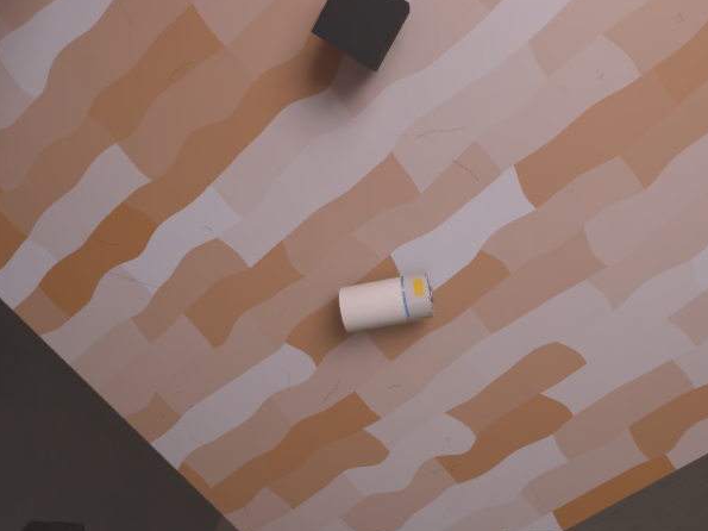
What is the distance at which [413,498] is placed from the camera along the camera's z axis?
0.374 meters

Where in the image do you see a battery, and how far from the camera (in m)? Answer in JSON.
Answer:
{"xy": [387, 303], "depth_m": 0.307}

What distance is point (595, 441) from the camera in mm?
347

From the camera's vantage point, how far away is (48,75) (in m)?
0.315

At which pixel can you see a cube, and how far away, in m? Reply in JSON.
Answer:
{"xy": [361, 18], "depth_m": 0.259}

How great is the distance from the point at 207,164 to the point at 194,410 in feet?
0.527

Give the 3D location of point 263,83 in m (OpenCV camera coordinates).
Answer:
(-0.048, -0.096, 0.304)

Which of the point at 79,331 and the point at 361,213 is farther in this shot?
the point at 79,331

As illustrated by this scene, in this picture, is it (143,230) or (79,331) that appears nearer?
(143,230)

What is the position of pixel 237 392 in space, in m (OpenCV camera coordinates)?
(-0.075, 0.081, 0.363)

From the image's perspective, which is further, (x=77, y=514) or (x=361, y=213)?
(x=77, y=514)

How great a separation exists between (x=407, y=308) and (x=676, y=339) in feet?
0.523

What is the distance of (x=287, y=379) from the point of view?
35.6 centimetres

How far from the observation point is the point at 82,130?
322 millimetres

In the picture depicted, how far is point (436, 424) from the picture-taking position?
0.355m

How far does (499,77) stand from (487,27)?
0.081 feet

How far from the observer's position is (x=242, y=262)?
0.336m

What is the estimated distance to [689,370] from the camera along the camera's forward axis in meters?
0.327

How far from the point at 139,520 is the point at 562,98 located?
0.707 metres
